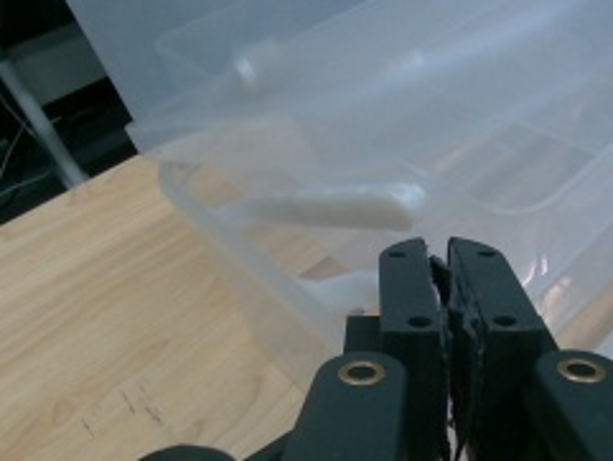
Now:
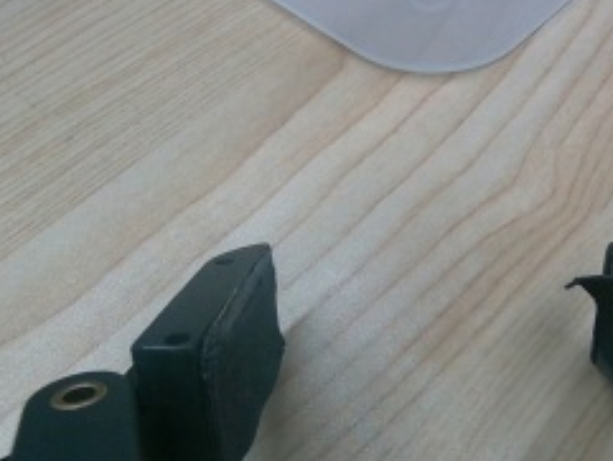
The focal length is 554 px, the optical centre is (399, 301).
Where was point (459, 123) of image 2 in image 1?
out of view
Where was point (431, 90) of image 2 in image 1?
out of view
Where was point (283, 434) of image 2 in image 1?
out of view
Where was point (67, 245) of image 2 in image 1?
out of view
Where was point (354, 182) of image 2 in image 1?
out of view
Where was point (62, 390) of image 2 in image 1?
on the gripper
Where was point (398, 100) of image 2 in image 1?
out of view
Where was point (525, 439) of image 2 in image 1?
out of view
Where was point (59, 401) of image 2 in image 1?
on the gripper
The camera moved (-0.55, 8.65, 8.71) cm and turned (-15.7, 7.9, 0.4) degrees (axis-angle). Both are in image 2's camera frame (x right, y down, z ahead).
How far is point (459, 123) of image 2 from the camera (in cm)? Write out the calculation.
In image 1: out of view, so can't triangulate
Depth: about 13.5 cm
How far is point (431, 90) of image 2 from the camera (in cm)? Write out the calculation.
In image 1: out of view, so can't triangulate
Depth: about 13.9 cm
